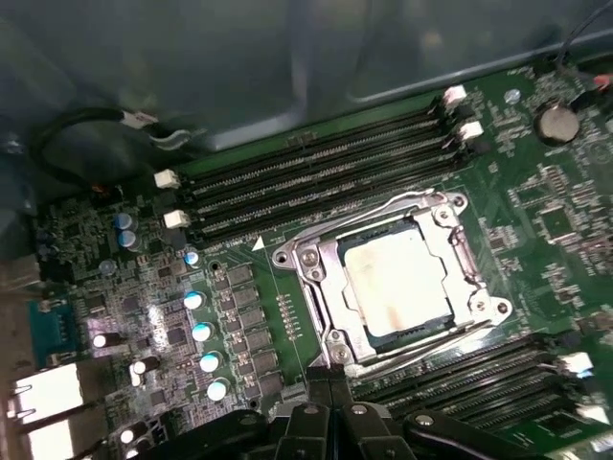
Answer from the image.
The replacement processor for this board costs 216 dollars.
Estimate depth: the spot at pixel <228, 81>. In cm, please. No need to be exact. Use a full sentence.
Judging by eye, the spot at pixel <228, 81> is 15 centimetres from the camera.

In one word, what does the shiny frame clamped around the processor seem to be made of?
Metal

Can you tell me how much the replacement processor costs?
The replacement processor costs 216 dollars.

distance from camera to the green motherboard @ <536, 210>, in cm? No need to be exact. Use a full sentence.
From the lens, the green motherboard @ <536, 210> is about 19 centimetres away.

please estimate depth for the cpu @ <398, 284>
In cm, please. No need to be exact. Tell me briefly.
The depth of the cpu @ <398, 284> is 18 centimetres.

Looking at this photo, what's the depth of the spot at pixel <403, 282>, in cm? No need to be exact. Use a full sentence.
The z-distance from the camera to the spot at pixel <403, 282> is 18 centimetres.

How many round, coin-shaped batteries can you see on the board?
There is one coin-shaped battery.

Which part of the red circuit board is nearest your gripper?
The circuit board is green, not red.

